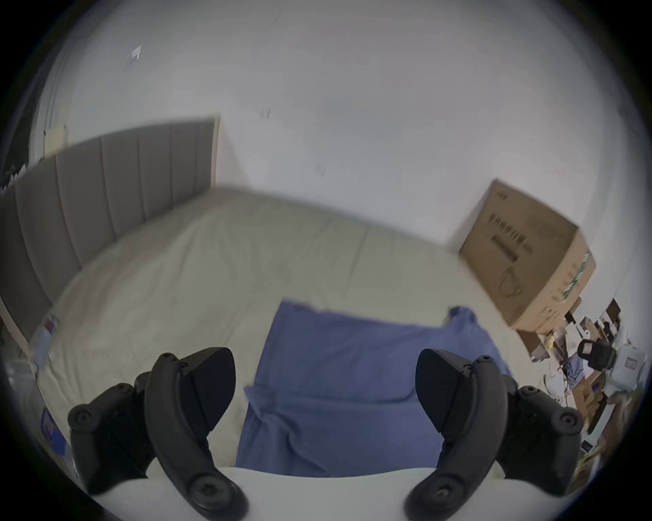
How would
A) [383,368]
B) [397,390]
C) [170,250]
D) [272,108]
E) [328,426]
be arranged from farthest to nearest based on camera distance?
1. [272,108]
2. [170,250]
3. [383,368]
4. [397,390]
5. [328,426]

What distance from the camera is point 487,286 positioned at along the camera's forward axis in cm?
71.5

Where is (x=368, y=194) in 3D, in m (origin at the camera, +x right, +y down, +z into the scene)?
(0.213, -0.337, 0.915)

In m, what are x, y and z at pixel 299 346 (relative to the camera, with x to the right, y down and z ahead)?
(-0.049, 0.157, 0.332)

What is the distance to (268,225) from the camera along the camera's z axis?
25.68 inches

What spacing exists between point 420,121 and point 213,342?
1091mm

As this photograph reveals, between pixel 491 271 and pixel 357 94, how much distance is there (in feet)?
3.406

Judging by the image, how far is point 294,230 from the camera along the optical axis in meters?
0.663

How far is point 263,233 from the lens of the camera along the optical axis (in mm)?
603

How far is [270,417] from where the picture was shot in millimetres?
218

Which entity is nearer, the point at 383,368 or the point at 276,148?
the point at 383,368

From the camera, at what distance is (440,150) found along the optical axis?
73.6cm

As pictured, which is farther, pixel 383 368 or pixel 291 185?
pixel 291 185

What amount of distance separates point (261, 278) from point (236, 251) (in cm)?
12.8

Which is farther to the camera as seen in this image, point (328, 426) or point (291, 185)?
point (291, 185)

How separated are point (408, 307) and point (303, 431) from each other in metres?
0.398

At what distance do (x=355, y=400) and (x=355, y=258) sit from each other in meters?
0.423

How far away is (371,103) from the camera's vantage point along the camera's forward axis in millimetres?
661

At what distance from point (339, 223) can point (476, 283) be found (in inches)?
28.08

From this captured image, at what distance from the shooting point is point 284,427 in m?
0.210

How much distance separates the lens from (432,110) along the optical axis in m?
0.626

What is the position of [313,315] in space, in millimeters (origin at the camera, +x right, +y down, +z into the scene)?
(-26, 114, 398)

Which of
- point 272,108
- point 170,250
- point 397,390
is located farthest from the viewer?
point 272,108
